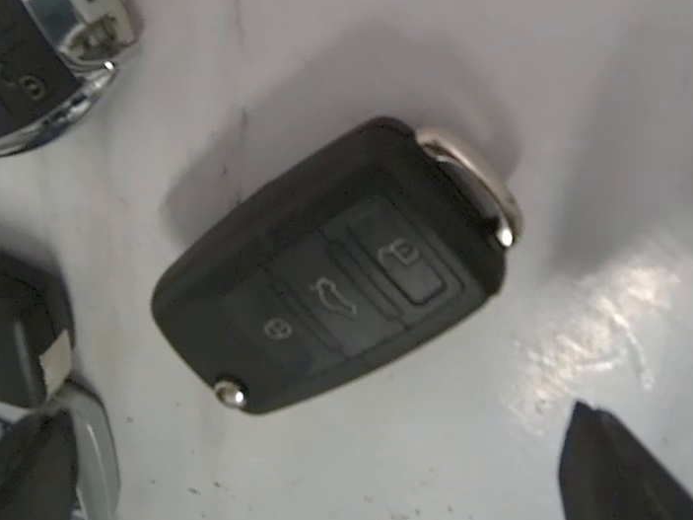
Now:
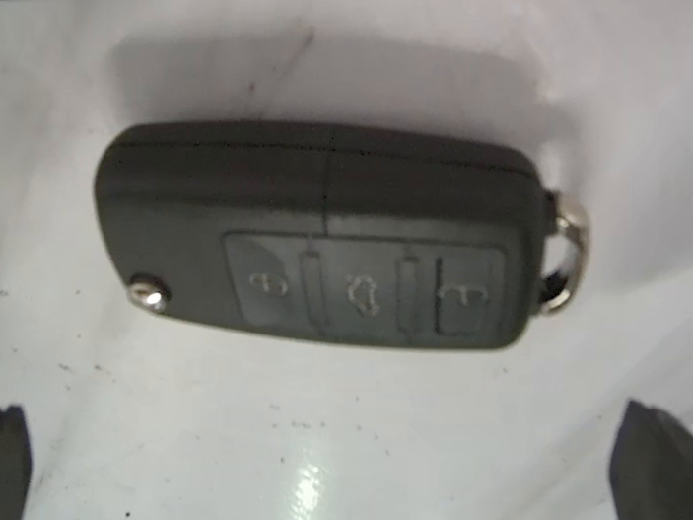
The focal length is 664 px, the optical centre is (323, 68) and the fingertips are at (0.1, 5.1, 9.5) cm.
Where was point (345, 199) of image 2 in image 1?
[275, 219]
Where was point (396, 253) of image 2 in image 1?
[319, 241]
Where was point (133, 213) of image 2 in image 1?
[180, 308]
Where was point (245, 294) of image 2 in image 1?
[271, 350]
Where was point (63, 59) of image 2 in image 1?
[106, 190]
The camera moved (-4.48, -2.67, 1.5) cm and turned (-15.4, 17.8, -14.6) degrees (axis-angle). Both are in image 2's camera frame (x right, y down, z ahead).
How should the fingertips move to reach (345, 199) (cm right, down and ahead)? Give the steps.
Same point in image 1: (275, 219)
Lens distortion: small
With the camera's turn undone = (275, 219) rotated by (15.4, -17.8, 14.6) degrees = (44, -2)
Shift in x = 44 − 345 = -301 px
Pixels from centre = 44 − 323 = -279 px
Depth = (focal length × move right − pixels from centre × move ahead) ÷ shift = (664 × (-4.48) − (-279) × 1.5) ÷ (-301) = (-2974.72 − (-418.5)) ÷ (-301) = -2556.22 ÷ (-301) = 8.5 cm
Right of the camera = (x − centre x) × depth ÷ focal length = (345 − 323) × 8.5 ÷ 664 = 0.3 cm
Down from the camera = (y − centre y) × depth ÷ focal length = (199 − 68) × 8.5 ÷ 664 = 1.7 cm
Offset = (right, down, depth) − fingertips = (0.3, 1.7, 8.5) − (0.1, 5.1, 9.5) = (0.2, -3.4, -1.0) cm
Is that point where the fingertips would close? no
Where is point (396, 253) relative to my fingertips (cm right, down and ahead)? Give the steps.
Same point in image 1: (319, 241)
Lens distortion: small
With the camera's turn undone = (319, 241) rotated by (15.4, -17.8, 14.6) degrees = (87, 30)
Shift in x = 87 − 396 = -309 px
Pixels from centre = 87 − 323 = -236 px
Depth = (focal length × move right − pixels from centre × move ahead) ÷ shift = (664 × (-4.48) − (-236) × 1.5) ÷ (-309) = (-2974.72 − (-354)) ÷ (-309) = -2620.72 ÷ (-309) = 8.5 cm
Right of the camera ≈ 0.9 cm
Down from the camera ≈ 2.2 cm
Offset = (right, down, depth) − fingertips = (0.9, 2.2, 8.5) − (0.1, 5.1, 9.5) = (0.8, -2.9, -1.0) cm
Is that point where the fingertips would close? no
